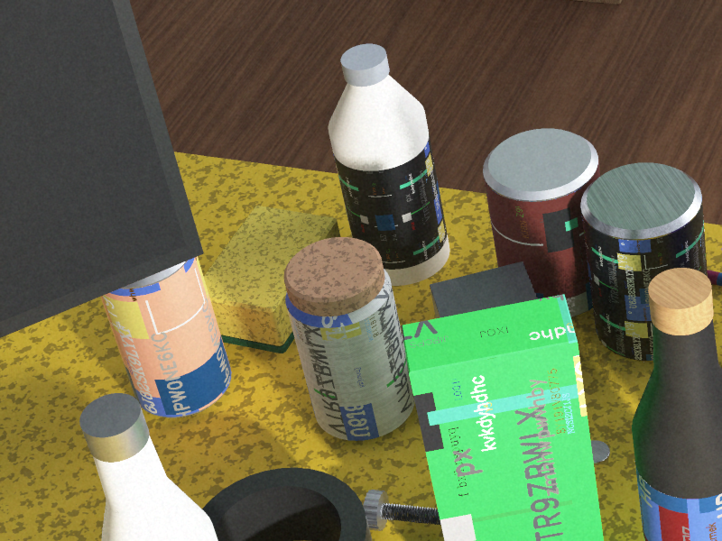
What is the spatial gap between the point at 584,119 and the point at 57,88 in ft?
5.45

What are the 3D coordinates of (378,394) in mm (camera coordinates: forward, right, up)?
(1145, 11, -77)

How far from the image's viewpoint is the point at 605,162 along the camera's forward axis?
2506mm

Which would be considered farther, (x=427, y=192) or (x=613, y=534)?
(x=427, y=192)

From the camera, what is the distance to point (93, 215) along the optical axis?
3.458 feet

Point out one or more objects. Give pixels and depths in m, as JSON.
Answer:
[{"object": "bottle", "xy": [388, 169], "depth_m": 1.219}, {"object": "bolt", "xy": [389, 511], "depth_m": 1.103}]

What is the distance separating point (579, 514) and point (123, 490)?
267 mm

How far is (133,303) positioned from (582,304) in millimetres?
295

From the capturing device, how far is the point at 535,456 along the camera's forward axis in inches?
38.94

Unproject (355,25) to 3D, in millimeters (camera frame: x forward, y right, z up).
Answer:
(2876, -9, 380)

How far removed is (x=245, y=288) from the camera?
124.6 centimetres

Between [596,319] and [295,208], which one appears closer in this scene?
[596,319]

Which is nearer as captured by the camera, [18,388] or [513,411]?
[513,411]

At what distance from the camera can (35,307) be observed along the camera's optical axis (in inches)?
42.25

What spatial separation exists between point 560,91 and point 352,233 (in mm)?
1417

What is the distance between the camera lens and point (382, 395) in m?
1.15

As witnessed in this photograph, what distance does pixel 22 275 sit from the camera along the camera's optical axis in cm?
105.6

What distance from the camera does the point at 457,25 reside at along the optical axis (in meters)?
2.83
